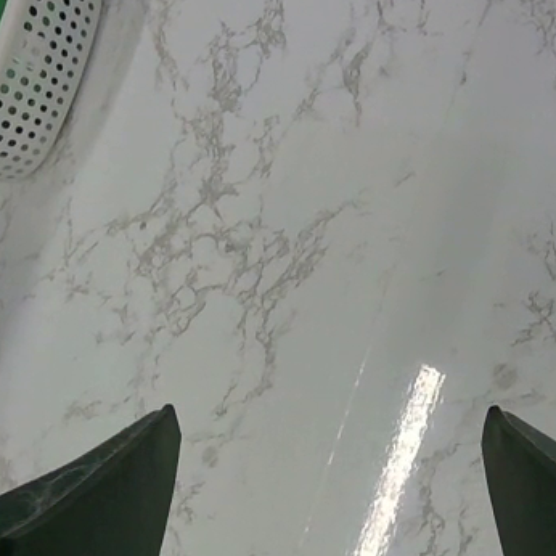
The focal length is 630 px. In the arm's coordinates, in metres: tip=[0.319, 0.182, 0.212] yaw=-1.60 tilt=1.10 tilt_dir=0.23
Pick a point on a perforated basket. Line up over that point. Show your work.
Perforated basket: at (2, 140)
Spot straight below the gripper: (502, 440)
Offset right in the picture ~ -0.342 m
Offset up in the picture ~ 0.221 m
Picture right, in the arm's axes = (cos(yaw), sin(yaw)) = (cos(-1.60), sin(-1.60)) = (-0.029, -1.000)
Picture up, in the arm's axes = (-sin(yaw), cos(yaw)) = (1.000, -0.029)
Move = offset right * picture right + offset up * picture up = -0.342 * (-0.029, -1.000) + 0.221 * (1.000, -0.029) = (0.231, 0.336) m
New position = tip + move = (0.319, 0.182) + (0.231, 0.336) = (0.550, 0.518) m
Length of the move = sqrt(0.231**2 + 0.336**2) = 0.408 m
Lined up before moving (within 0.02 m)? 0.408 >= 0.02, so no
